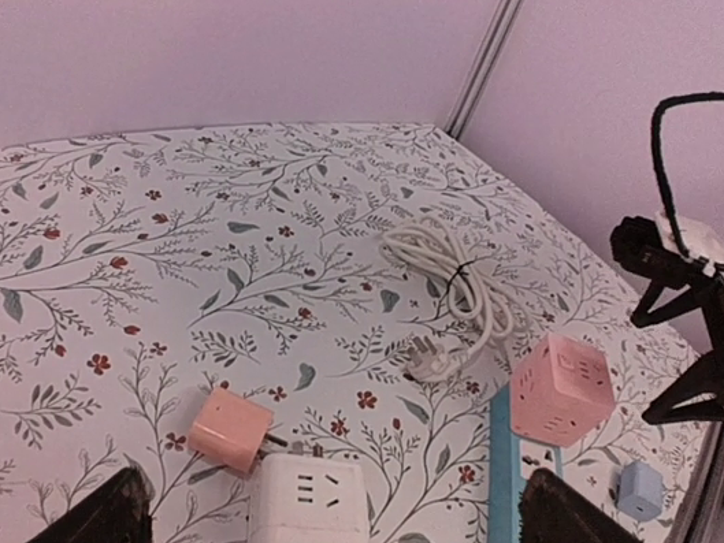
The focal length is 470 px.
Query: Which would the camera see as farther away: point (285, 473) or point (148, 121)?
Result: point (148, 121)
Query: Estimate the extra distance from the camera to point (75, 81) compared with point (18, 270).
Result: 4.5 inches
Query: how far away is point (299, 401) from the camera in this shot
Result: 12.8 inches
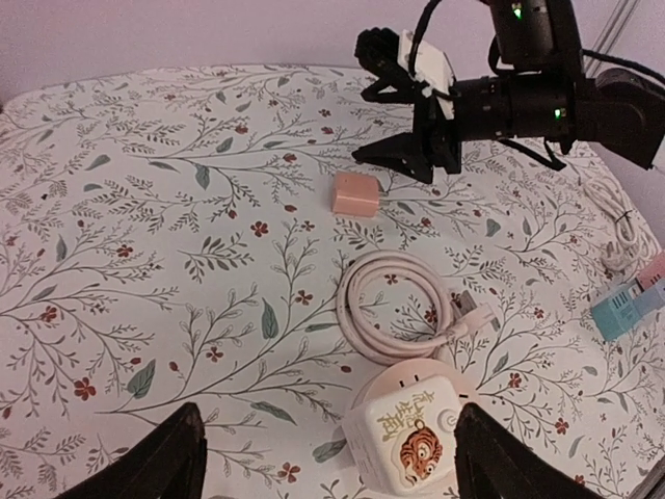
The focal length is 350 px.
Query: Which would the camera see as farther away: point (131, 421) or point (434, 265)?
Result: point (434, 265)
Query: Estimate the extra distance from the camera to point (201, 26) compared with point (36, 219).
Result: 5.8 inches
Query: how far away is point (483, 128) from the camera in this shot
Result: 10.6 inches
